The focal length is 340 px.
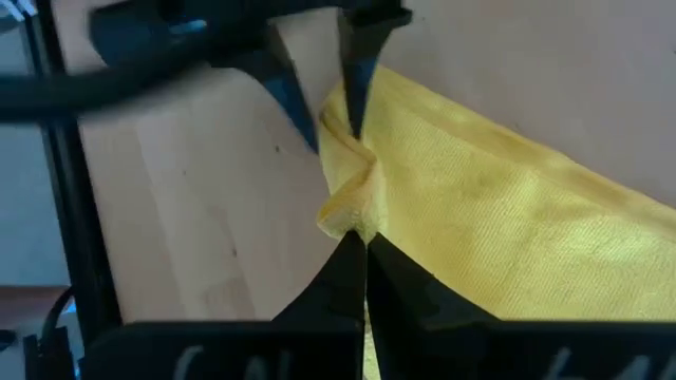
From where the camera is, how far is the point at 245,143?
24.2 cm

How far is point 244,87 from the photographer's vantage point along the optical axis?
0.248 meters

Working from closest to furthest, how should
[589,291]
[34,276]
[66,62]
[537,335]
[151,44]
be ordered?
[537,335] → [151,44] → [589,291] → [34,276] → [66,62]

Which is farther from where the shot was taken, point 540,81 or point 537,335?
point 540,81

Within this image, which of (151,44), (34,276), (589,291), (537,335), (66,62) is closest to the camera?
(537,335)

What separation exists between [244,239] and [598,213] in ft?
0.726

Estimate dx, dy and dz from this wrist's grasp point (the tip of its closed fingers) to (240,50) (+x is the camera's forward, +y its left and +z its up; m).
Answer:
(0.047, 0.054, 0.082)

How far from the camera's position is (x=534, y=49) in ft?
0.726

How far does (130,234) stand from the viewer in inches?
9.66

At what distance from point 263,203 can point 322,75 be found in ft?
0.322

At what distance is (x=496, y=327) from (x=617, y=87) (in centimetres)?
24.8

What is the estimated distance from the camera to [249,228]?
0.232m

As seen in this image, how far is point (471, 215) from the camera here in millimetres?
212

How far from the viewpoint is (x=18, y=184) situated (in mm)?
261

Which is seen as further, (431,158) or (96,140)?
(96,140)

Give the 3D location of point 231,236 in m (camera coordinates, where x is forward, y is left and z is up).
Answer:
(0.234, 0.070, -0.033)

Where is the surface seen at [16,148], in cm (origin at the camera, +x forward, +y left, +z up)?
(26.6, 25.0, 3.2)

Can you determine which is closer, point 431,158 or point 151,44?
point 151,44

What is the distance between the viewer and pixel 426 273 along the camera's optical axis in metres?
0.075

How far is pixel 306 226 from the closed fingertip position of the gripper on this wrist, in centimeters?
12.1

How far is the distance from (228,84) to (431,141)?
150 mm

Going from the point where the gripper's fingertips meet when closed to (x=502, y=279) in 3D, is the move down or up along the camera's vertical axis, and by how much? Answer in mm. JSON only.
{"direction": "down", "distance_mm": 36}

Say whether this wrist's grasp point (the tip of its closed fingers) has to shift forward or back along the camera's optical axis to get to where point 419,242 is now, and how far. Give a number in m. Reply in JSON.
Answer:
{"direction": "forward", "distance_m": 0.105}

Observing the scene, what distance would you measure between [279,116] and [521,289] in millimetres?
190

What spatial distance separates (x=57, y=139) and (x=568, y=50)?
37.1 cm

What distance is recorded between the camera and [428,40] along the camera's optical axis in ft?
0.764

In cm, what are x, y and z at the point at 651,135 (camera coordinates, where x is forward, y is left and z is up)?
(20.4, -19.0, 3.2)
